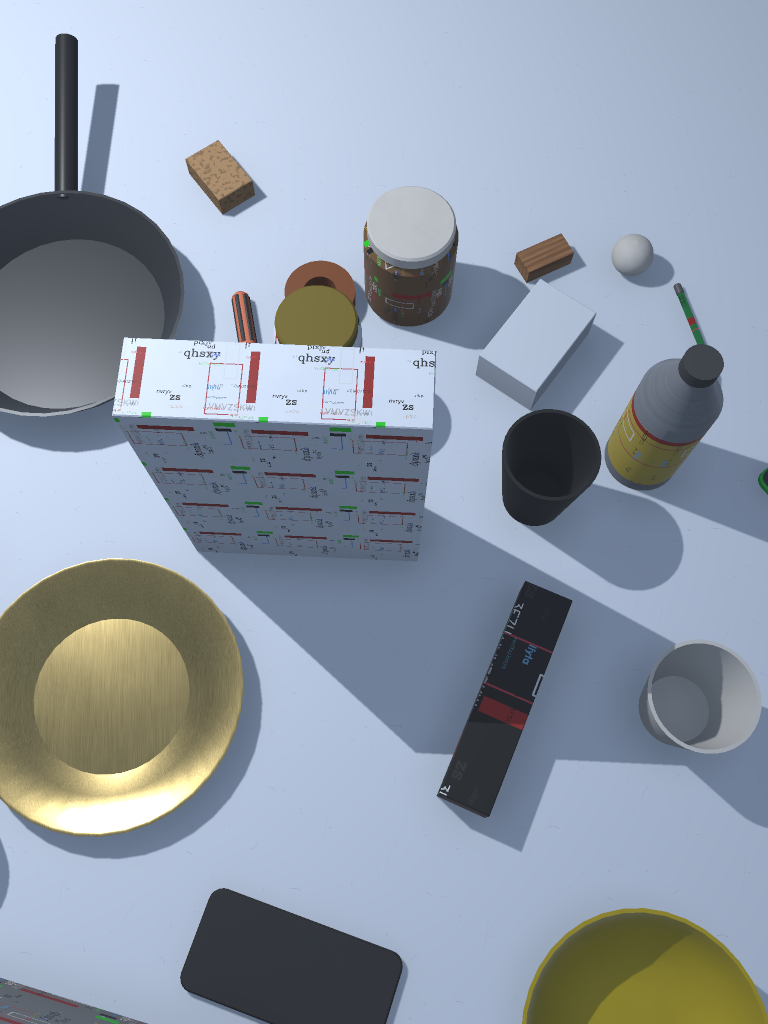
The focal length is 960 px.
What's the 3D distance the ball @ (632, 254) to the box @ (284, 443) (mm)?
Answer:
471mm
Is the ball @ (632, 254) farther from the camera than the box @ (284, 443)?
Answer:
yes
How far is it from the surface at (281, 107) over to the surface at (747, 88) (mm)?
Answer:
498mm
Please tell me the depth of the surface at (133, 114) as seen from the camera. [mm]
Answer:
1010mm
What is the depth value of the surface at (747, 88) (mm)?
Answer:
1023mm
